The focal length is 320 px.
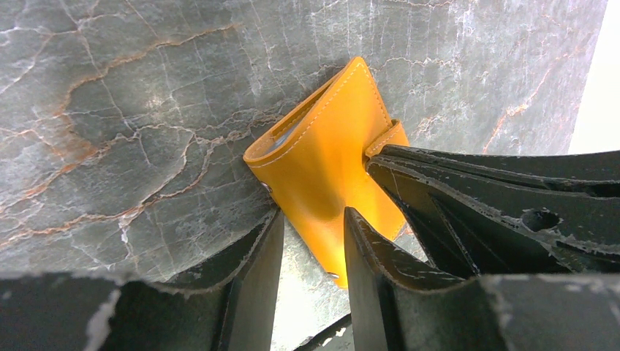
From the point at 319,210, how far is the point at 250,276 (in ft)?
0.236

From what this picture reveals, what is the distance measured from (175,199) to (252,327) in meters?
0.062

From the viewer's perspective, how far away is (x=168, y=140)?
112 mm

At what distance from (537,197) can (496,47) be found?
20.7 centimetres

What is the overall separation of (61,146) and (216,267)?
6.1cm

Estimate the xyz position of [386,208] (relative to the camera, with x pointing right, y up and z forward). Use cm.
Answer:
(4.1, -1.8, 18.2)

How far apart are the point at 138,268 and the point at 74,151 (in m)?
0.048

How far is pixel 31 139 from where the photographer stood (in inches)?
3.48

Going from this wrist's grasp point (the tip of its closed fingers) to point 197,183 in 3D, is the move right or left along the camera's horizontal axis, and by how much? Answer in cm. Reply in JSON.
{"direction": "left", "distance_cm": 4.4}

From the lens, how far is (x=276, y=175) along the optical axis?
0.418 feet

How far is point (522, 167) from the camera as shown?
11.0 centimetres

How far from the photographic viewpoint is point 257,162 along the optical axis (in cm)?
12.3

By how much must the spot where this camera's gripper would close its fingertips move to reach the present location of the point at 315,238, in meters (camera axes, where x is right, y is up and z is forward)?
(0.002, -0.011, 0.006)

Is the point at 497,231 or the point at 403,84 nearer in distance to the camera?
the point at 497,231

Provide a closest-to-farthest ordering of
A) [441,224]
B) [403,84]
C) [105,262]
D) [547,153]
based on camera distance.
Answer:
[105,262] < [441,224] < [403,84] < [547,153]

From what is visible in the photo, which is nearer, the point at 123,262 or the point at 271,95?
the point at 123,262

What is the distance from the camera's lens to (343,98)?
14.0 cm

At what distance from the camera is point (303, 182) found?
134 mm

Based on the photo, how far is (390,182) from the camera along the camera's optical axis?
0.482 feet

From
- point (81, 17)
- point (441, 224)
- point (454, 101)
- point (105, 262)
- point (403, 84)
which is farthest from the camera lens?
point (454, 101)

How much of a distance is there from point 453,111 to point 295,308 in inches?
6.99

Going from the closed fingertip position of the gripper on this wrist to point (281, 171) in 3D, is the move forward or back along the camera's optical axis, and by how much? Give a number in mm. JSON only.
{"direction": "back", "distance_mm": 22}

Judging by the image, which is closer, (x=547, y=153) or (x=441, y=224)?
(x=441, y=224)

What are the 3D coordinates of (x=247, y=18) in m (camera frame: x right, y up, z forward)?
(-0.026, 0.060, 0.119)

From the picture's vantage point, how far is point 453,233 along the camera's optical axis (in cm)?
12.5

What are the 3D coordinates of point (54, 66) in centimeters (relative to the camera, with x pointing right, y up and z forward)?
(-7.3, 3.1, 8.8)

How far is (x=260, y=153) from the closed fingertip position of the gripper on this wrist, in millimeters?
40
